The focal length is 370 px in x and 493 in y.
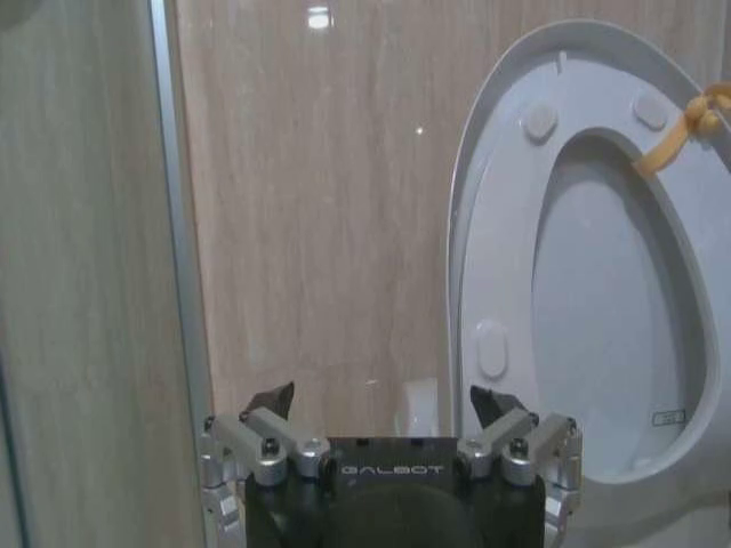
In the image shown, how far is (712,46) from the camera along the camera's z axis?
719 millimetres

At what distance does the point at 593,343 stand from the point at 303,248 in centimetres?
50.2

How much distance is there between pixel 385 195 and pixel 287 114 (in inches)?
8.61

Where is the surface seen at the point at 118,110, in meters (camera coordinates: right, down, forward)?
(-0.465, -0.238, 0.678)

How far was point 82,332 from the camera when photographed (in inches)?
27.59

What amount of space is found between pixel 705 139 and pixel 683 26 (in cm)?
42.5

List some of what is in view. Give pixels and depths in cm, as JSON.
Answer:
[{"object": "raised lid", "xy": [496, 137], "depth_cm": 45.0}]

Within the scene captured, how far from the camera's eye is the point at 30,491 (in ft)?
2.35

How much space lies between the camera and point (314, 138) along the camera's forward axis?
70.4 centimetres

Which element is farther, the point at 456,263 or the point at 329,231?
the point at 329,231

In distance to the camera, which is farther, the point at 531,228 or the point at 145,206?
the point at 145,206

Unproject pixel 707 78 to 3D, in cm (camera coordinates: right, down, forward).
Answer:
(67.2, -30.3, 72.6)

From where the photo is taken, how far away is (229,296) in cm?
73.1

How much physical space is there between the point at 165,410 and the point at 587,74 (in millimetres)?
793

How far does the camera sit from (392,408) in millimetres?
773

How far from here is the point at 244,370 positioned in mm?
747

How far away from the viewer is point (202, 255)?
71.9cm
